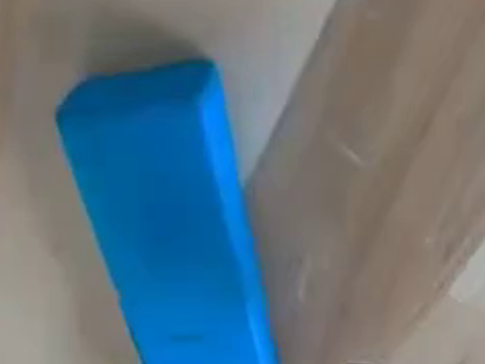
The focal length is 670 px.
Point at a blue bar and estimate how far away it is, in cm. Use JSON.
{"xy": [171, 247], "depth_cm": 11.4}
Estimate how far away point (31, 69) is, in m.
0.11
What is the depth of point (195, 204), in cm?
10.8
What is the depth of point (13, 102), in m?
0.11
